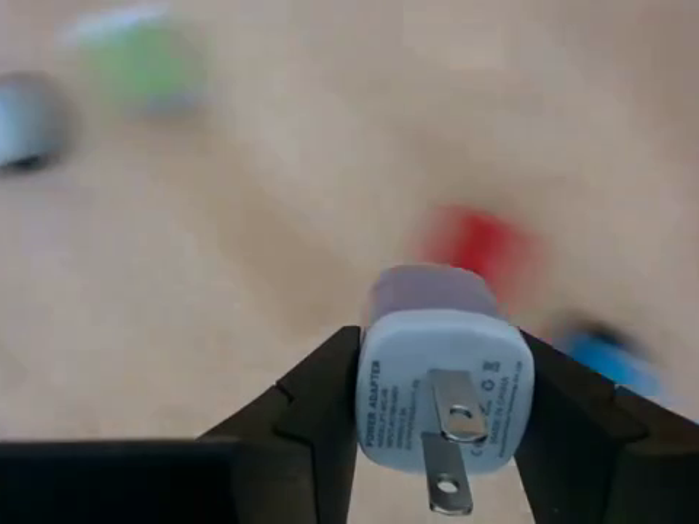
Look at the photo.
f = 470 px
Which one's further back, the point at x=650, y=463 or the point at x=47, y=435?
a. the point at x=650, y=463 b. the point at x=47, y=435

b

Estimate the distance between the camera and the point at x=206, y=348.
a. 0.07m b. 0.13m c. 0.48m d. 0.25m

d

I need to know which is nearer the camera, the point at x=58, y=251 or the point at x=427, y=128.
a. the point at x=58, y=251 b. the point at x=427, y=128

b

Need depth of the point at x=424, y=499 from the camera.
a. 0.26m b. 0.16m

a

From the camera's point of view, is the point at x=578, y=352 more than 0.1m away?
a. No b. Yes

b

